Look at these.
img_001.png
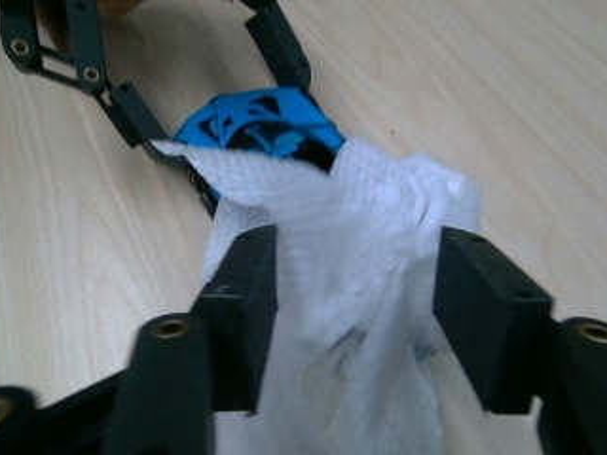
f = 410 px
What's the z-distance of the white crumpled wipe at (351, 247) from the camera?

6 in.

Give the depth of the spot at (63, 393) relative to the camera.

6 in.

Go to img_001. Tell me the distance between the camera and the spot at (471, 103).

9 in.

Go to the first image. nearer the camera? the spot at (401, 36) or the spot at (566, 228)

The spot at (566, 228).

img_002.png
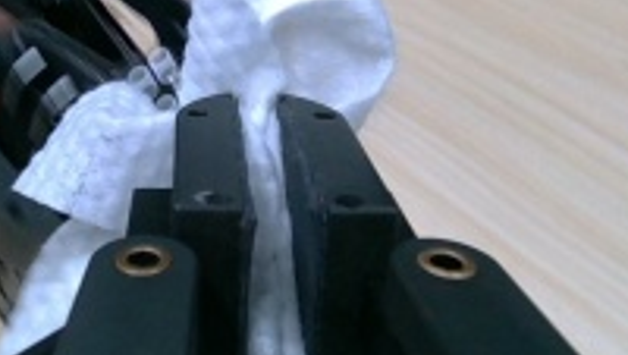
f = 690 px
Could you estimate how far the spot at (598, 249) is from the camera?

11 in.

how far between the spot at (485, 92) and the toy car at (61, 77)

9 in.

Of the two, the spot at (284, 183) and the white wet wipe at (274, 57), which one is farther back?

The white wet wipe at (274, 57).

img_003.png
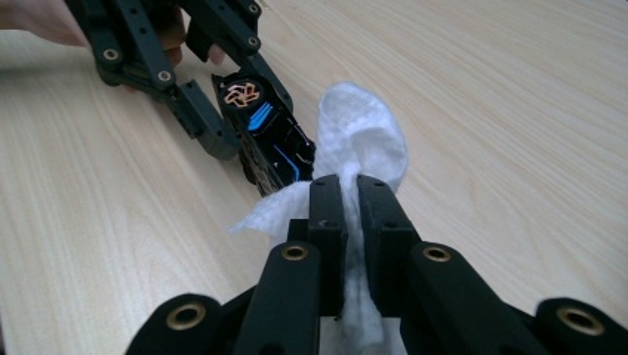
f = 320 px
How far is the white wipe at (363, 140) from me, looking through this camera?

5 in.

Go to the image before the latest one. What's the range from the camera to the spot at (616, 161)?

12 in.

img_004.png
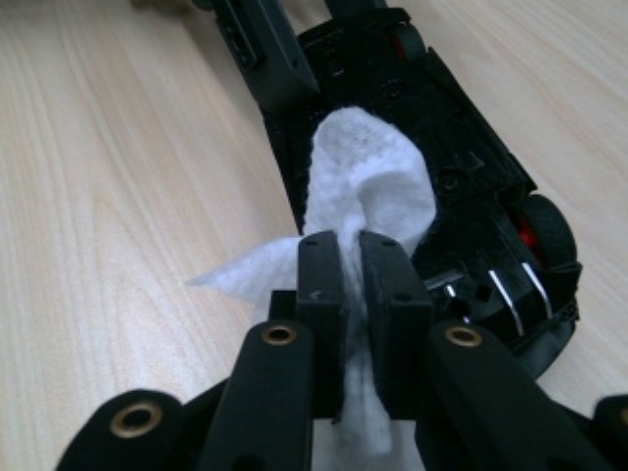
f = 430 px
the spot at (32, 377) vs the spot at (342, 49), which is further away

The spot at (342, 49).

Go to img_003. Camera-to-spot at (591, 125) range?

9 in.

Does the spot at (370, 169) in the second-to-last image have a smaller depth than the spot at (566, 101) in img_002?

Yes.

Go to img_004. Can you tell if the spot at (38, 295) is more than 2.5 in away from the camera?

Yes.

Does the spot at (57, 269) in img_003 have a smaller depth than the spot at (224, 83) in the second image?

No.

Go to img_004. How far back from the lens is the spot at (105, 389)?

5 in.

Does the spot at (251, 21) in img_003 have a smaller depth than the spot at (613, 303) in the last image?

No.

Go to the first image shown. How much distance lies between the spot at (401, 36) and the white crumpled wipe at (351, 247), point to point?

7 in.

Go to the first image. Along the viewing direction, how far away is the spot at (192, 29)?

10 in.

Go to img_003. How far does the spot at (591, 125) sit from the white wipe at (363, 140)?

9 in.

